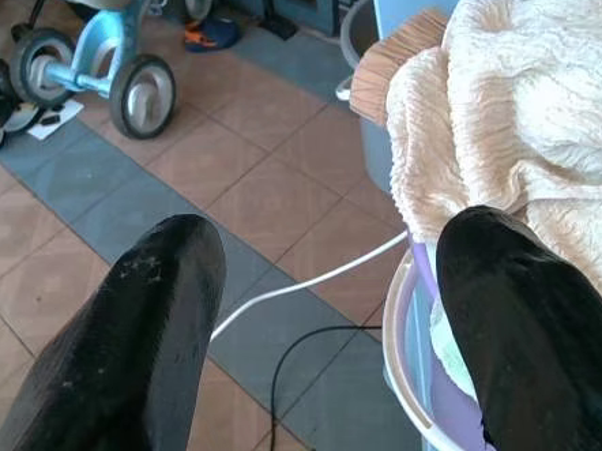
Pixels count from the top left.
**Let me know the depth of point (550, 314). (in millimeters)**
67 mm.

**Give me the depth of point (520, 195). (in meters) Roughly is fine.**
0.24 m.

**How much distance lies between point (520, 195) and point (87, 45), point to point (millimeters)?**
1044 mm.

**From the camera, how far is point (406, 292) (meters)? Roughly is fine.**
0.36 m.

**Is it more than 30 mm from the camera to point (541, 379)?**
Yes.

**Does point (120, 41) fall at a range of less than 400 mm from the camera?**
No.

